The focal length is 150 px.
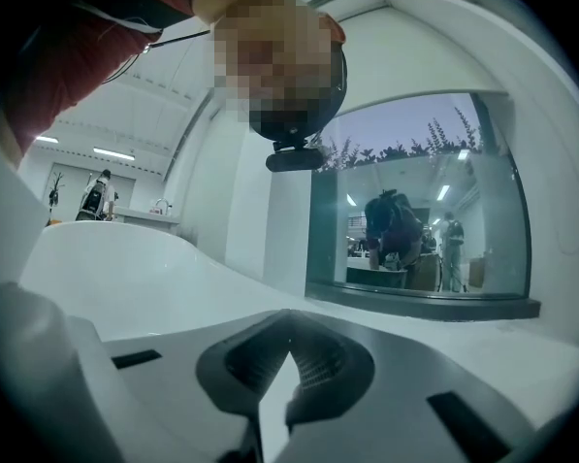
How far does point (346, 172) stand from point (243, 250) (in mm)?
564

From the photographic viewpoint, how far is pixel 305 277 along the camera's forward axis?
48.5 cm

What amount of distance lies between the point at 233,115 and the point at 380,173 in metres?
1.438

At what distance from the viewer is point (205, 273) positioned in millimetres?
424

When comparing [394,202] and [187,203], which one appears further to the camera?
[187,203]

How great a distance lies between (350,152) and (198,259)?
757mm

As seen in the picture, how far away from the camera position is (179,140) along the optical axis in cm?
230.2

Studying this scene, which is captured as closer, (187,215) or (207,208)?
(207,208)

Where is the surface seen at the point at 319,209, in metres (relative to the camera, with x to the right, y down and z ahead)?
(0.146, -0.109, 0.699)

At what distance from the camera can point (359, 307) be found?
417mm

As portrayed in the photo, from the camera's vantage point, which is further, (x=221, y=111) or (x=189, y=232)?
(x=221, y=111)

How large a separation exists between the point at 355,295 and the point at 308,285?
7.65 inches

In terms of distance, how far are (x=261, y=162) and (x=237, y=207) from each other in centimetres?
15.8

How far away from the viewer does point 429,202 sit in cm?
41.0

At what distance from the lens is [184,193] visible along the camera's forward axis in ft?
5.129

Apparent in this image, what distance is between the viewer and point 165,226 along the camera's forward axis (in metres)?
0.898

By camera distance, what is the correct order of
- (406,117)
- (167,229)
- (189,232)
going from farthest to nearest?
(189,232) > (167,229) > (406,117)

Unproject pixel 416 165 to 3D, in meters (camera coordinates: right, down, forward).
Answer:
(0.497, -0.264, 0.438)

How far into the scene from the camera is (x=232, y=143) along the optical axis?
1.002 meters

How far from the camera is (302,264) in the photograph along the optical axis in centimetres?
47.5

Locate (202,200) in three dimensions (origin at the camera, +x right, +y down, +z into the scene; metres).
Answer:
(-0.759, -0.272, 1.165)

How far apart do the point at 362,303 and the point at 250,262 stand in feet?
1.227

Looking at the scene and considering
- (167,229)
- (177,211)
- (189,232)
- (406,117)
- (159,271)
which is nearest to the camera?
(406,117)
